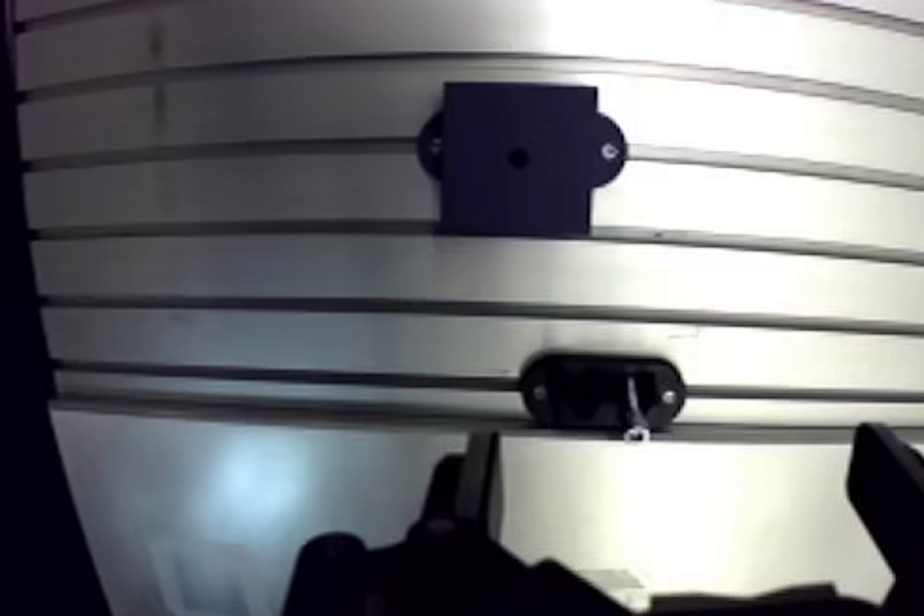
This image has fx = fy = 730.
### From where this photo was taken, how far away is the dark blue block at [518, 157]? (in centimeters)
34.4 cm, roughly.

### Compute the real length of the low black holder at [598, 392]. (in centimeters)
10.6 cm end to end.

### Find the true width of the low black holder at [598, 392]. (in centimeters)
Close to 4.8 cm.

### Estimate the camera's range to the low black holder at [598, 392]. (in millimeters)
About 450 mm from the camera.

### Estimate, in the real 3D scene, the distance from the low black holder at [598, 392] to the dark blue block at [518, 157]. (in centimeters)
Approximately 16.5 cm.

